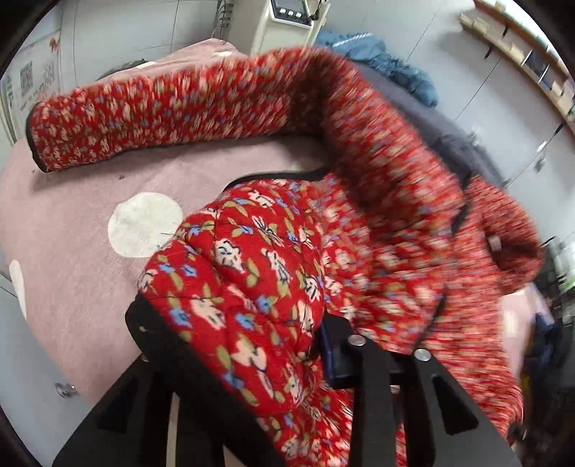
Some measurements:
Estimate the camera's range to the spot at pixel <119, 364>. [inches] Tell me briefly. I'd say 4.2 inches.
What's the camera's distance to the spot at pixel <121, 191>? [inches] Tell me briefly. The depth is 6.7 inches.
Find the distance between the spot at pixel <437, 239> and the camera. [inches] Tell me briefly. Somewhere near 6.6 inches.
How far away from the viewer does the spot at pixel <240, 119> sit? [inches] Tell me briefly. That's 8.5 inches.
